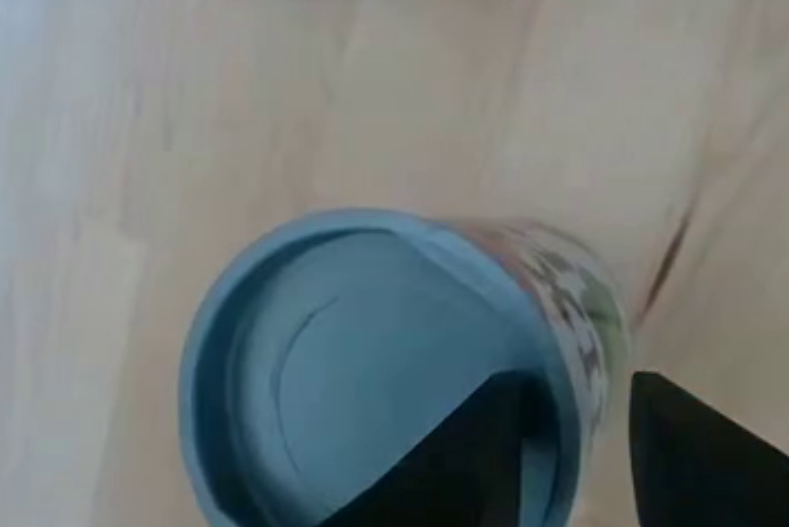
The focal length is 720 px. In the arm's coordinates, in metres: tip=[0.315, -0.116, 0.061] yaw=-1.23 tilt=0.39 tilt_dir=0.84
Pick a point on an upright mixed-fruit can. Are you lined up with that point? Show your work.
Upright mixed-fruit can: pixel (370, 401)
Where the gripper would land: (570, 399)
Offset right in the image ≈ -0.031 m
Offset up in the image ≈ -0.001 m
Image right, in the arm's axes = (cos(yaw), sin(yaw)) = (cos(-1.23), sin(-1.23)) = (0.334, -0.942)
Image up, in the arm's axes = (-sin(yaw), cos(yaw)) = (0.942, 0.334)
Move = offset right × image right + offset up × image up = -0.031 × (0.334, -0.942) + (-0.001) × (0.942, 0.334) = (-0.011, 0.029) m
Goal = tip + move = (0.315, -0.116) + (-0.011, 0.029) = (0.304, -0.087) m
Length of the move = √((-0.011)² + 0.029²) = 0.031 m
Lined up (within 0.02 m)? 0.031 ≥ 0.02, so no
